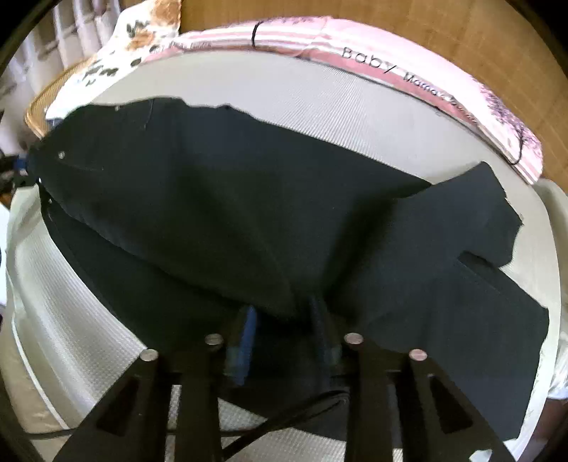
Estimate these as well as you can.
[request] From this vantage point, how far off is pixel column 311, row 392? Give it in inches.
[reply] 4.3
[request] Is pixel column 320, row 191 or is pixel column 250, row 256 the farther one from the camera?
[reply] pixel column 320, row 191
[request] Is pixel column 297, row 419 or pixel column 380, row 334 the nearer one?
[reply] pixel column 297, row 419
